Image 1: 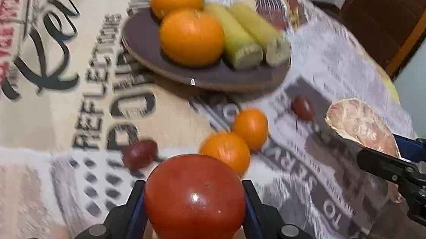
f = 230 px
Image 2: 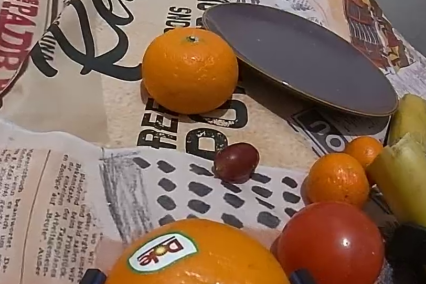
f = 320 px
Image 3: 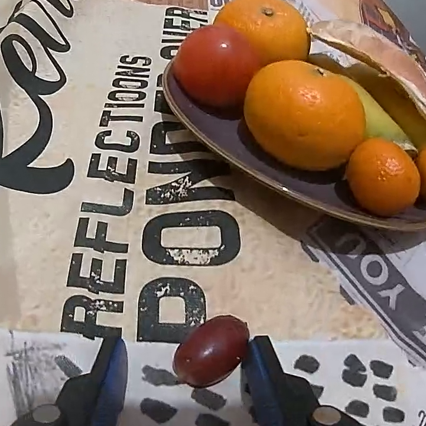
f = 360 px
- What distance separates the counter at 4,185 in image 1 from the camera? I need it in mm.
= 131
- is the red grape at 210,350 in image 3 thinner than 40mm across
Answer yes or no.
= yes
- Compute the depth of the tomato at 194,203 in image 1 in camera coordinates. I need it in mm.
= 87
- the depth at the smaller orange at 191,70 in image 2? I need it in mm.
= 185
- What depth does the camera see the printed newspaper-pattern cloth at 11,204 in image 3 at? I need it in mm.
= 151
